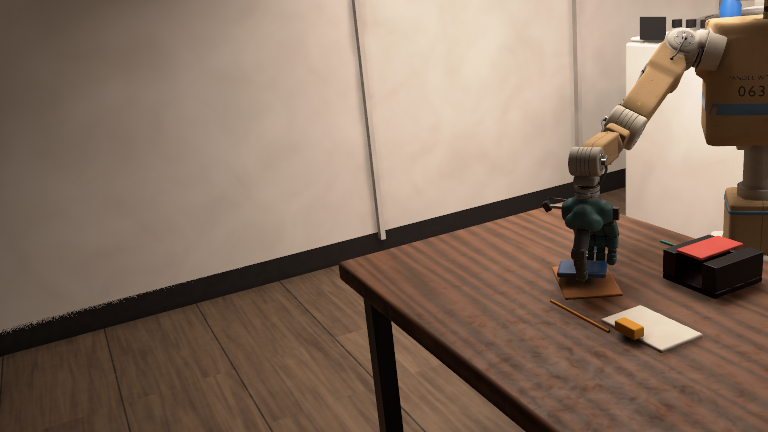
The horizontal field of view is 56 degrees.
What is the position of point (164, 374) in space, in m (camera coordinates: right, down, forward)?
(-0.982, 0.709, 3.226)

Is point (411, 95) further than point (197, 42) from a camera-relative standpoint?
Yes

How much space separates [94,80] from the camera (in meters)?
3.459

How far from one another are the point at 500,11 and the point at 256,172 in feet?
5.784

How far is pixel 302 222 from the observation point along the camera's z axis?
161.61 inches

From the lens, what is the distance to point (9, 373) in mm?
3391

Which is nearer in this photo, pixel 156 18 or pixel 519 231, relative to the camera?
pixel 519 231

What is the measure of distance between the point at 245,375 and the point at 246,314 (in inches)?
25.09

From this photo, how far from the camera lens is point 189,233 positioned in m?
3.837

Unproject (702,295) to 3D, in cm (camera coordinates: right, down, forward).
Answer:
(75.5, 18.9, 170.9)

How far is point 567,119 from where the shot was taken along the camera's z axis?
4.752 m

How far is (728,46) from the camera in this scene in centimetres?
206.6

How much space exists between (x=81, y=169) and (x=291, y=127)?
109.0 cm

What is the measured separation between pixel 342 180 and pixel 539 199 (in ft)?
4.722

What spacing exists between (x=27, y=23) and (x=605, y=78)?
11.338 ft

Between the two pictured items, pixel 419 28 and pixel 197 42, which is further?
pixel 419 28

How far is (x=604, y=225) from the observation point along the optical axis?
181.0cm

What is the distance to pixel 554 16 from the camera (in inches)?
177.75

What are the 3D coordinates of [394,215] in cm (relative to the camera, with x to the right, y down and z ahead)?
(6.3, -0.3, 435.6)

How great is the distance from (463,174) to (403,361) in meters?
1.697

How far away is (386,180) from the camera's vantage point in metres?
4.275

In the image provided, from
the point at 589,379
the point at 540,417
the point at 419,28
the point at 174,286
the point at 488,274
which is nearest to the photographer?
the point at 540,417

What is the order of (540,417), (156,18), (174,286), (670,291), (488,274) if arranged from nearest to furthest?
(540,417)
(670,291)
(488,274)
(156,18)
(174,286)
